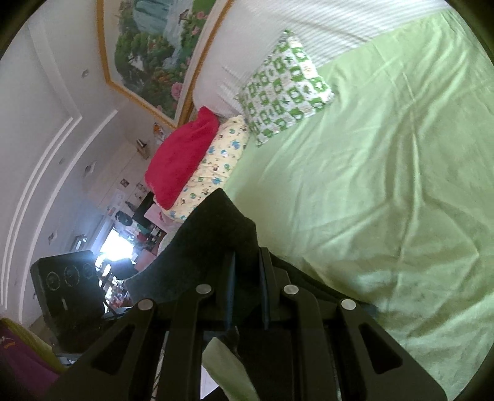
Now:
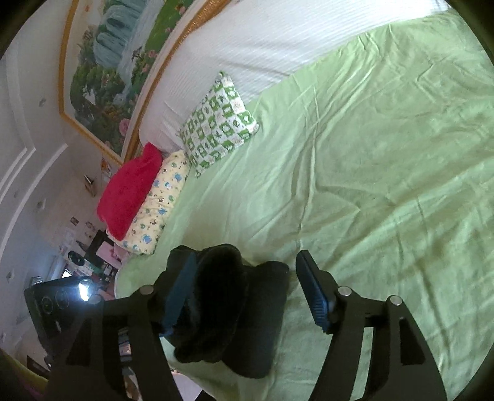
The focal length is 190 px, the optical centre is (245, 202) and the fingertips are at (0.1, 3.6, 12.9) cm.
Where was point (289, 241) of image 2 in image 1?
[382, 269]
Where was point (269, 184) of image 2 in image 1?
[353, 172]
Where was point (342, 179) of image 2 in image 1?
[459, 197]
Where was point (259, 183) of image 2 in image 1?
[340, 167]
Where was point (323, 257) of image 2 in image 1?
[424, 311]
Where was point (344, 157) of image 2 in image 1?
[460, 163]
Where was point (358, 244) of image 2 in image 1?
[470, 308]
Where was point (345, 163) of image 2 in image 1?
[462, 172]
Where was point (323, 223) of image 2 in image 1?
[432, 259]
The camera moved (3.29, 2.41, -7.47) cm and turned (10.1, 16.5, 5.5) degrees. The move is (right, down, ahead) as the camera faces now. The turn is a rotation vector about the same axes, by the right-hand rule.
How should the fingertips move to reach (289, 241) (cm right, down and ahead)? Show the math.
In image 1: (382, 269)
Lens distortion: too large to triangulate
Depth by eye ≈ 21.8 cm
Right of the camera ≈ 5.2 cm
Down from the camera ≈ 4.7 cm
From the fingertips = (right, down, depth) − fingertips = (5.2, 4.7, 21.8) − (0.1, 3.6, 12.9) = (5.1, 1.1, 8.9) cm
Between the fingers? no
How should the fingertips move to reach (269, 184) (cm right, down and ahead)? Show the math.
In image 1: (353, 172)
Lens distortion: too large to triangulate
Depth by eye ≈ 34.3 cm
Right of the camera = (x − centre x) × depth ÷ focal length = (269 − 245) × 34.3 ÷ 190 = 4.3 cm
Down from the camera = (y − centre y) × depth ÷ focal length = (184 − 202) × 34.3 ÷ 190 = -3.2 cm
From the fingertips = (right, down, depth) − fingertips = (4.3, -3.2, 34.3) − (0.1, 3.6, 12.9) = (4.2, -6.8, 21.4) cm
Between the fingers? no
